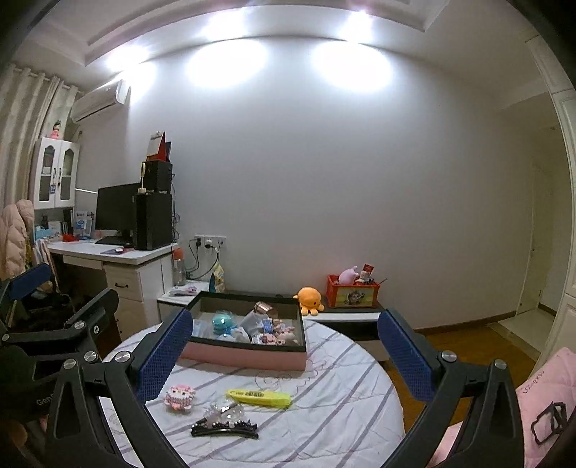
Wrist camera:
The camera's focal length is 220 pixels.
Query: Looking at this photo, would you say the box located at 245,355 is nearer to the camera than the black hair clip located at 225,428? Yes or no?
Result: no
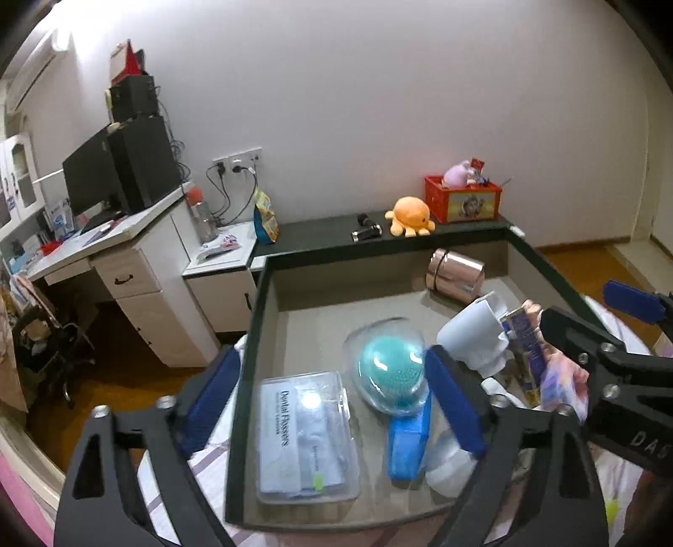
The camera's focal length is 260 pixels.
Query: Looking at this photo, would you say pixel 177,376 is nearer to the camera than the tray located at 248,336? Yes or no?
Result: no
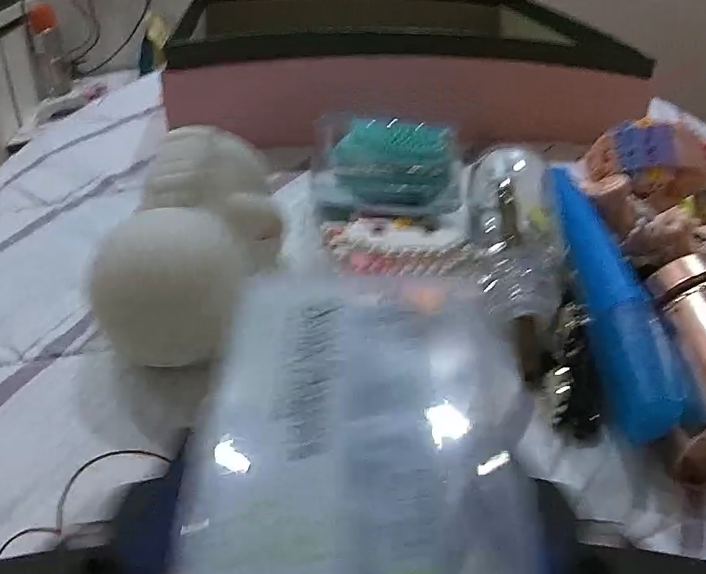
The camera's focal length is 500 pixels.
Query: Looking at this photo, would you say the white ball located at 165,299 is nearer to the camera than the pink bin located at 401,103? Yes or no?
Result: yes
